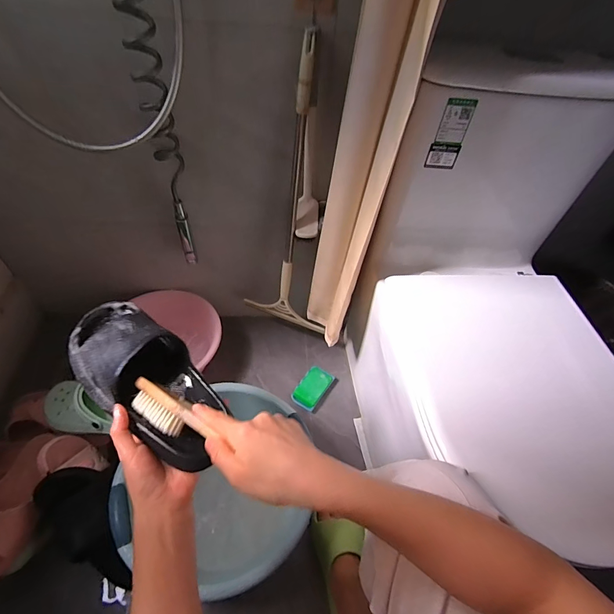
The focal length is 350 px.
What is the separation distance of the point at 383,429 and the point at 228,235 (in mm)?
595

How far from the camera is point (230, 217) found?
86.2 cm

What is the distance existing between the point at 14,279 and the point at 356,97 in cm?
95.5

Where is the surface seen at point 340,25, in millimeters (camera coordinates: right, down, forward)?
(54, -452, 558)

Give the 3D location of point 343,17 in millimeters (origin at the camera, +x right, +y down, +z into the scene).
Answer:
(57, -458, 551)

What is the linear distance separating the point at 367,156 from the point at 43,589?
99.9 centimetres

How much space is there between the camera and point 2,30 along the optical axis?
52.8 centimetres

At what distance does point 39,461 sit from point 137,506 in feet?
1.537

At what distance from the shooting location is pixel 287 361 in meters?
1.026

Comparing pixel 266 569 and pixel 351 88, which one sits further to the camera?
pixel 266 569

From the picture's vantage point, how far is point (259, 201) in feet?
2.744

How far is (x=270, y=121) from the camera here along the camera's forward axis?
2.245ft

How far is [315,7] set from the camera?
0.542 m

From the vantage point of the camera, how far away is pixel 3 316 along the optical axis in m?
0.881

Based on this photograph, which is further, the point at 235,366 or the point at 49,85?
the point at 235,366

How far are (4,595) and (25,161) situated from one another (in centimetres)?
83.8

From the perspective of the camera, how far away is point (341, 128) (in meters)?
0.557

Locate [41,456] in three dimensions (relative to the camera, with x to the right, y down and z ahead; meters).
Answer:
(-0.512, 0.288, 0.671)

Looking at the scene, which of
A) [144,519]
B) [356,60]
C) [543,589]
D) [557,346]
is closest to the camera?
[543,589]

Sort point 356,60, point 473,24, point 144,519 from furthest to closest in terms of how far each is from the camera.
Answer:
point 473,24
point 356,60
point 144,519

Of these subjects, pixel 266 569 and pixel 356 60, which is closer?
pixel 356 60

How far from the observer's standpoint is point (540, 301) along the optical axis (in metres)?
0.668

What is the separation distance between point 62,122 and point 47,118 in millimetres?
22
